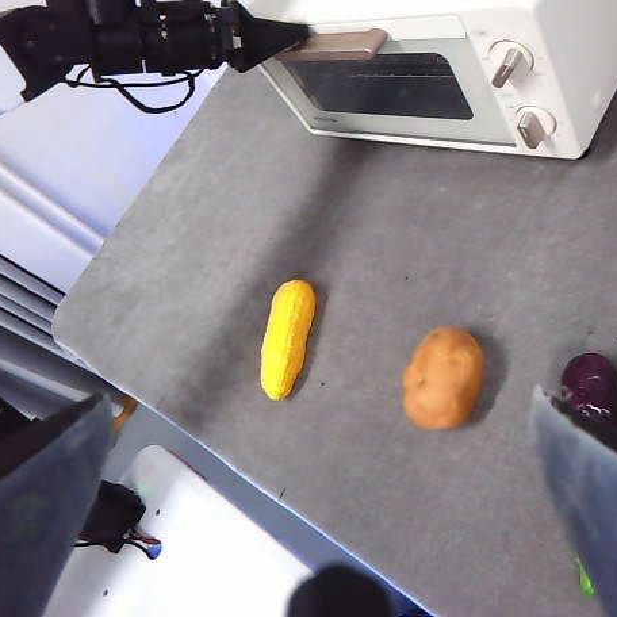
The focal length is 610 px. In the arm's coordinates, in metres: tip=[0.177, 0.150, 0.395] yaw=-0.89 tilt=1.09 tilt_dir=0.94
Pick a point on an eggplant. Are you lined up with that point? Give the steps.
Eggplant: at (591, 382)
Going straight down, the gripper lands: below the picture
Error right in the picture: about 0.052 m
Error up in the picture: about 0.163 m
Picture right, in the arm's axes = (cos(yaw), sin(yaw)) = (cos(-0.89), sin(-0.89)) = (0.629, -0.777)
Picture up, in the arm's axes = (-sin(yaw), cos(yaw)) = (0.777, 0.629)
Move = error right * picture right + error up * picture up = 0.052 * (0.629, -0.777) + 0.163 * (0.777, 0.629) = (0.159, 0.062) m
Goal = tip + move = (0.177, 0.150) + (0.159, 0.062) = (0.336, 0.212) m
Distance to move = sqrt(0.159^2 + 0.062^2) = 0.171 m
Lined up (within 0.02 m)? 0.171 >= 0.02, so no
